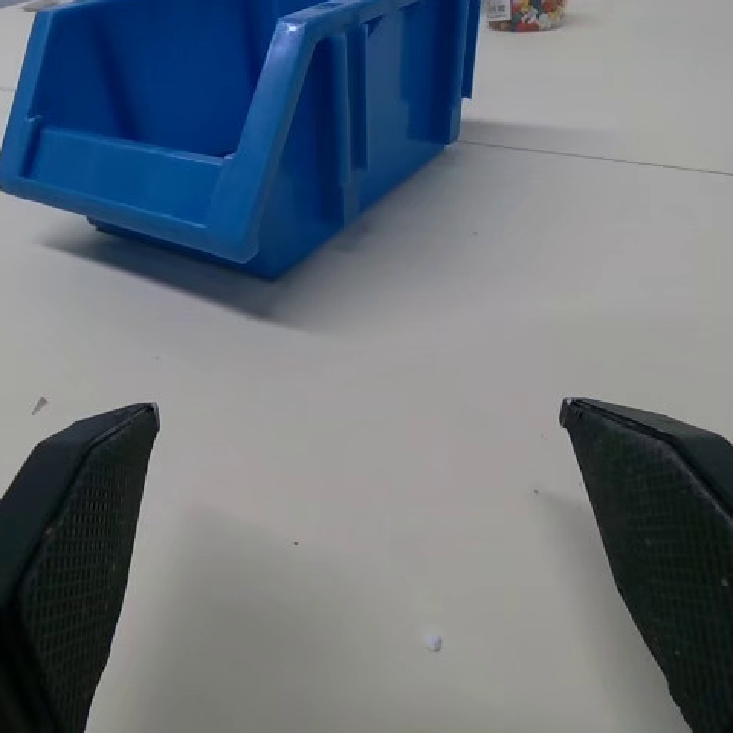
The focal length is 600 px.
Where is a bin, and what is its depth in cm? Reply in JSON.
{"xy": [344, 90], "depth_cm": 17.7}
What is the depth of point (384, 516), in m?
0.123
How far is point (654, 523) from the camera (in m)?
0.076
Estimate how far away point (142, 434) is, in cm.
9.5
